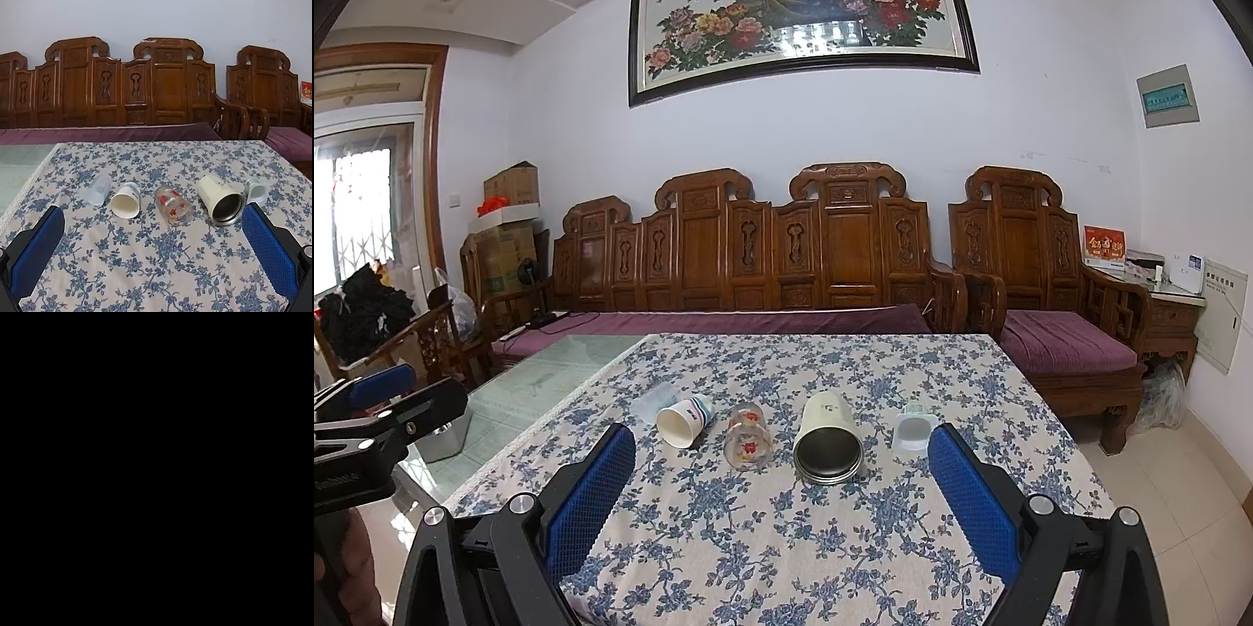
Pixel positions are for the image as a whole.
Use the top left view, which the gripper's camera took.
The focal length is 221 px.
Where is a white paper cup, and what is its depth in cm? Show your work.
Position in the image: (125, 204)
Opposite edges: (110, 200), (140, 200)
Apparent size = 140 - 110 = 30 px
True size ≈ 7.2 cm
Distance = focal length * true size / apparent size = 221 * 7.2 / 30 = 53.0 cm
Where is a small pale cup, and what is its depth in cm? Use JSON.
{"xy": [257, 190], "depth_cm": 56.2}
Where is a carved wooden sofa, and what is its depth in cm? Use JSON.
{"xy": [97, 101], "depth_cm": 158.9}
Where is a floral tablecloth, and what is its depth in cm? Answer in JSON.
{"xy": [154, 276], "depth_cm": 36.2}
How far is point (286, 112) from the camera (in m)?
1.618
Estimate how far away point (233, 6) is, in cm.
144.9
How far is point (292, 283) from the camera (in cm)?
5.7
